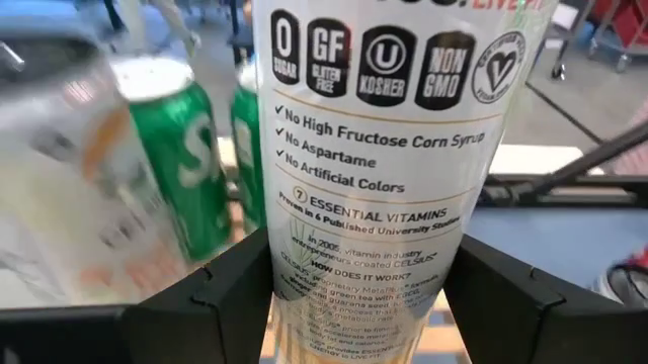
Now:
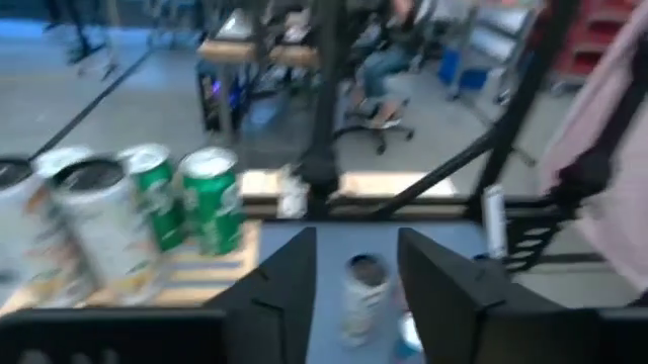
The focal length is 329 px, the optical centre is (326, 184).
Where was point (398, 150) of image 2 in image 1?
hidden
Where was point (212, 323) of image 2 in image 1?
on the gripper
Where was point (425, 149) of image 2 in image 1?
hidden
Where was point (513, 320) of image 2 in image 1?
on the gripper
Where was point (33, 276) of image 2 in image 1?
hidden
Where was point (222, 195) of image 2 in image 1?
hidden
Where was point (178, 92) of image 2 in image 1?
[209, 69]
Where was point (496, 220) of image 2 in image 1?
out of view
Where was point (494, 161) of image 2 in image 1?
out of view
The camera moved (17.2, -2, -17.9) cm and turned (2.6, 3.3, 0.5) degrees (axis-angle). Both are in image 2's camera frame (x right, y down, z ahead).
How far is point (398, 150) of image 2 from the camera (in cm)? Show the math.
Same point in image 1: hidden, so can't triangulate
Depth by eye ≈ 247.2 cm
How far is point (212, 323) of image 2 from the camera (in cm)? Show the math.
Same point in image 1: it moves with the camera, so can't triangulate
Depth by eye ≈ 3.5 cm
